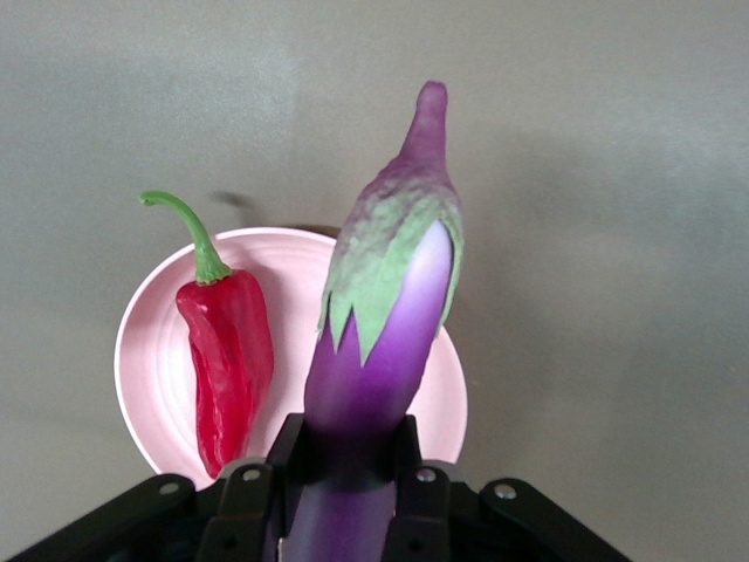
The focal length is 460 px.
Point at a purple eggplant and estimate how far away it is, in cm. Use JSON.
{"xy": [386, 340], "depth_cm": 11.7}
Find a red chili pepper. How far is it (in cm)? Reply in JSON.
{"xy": [228, 357], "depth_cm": 23.4}
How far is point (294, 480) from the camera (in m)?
0.134
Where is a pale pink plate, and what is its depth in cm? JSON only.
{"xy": [151, 353], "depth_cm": 26.8}
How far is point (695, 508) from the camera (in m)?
0.273
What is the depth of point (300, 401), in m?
0.276
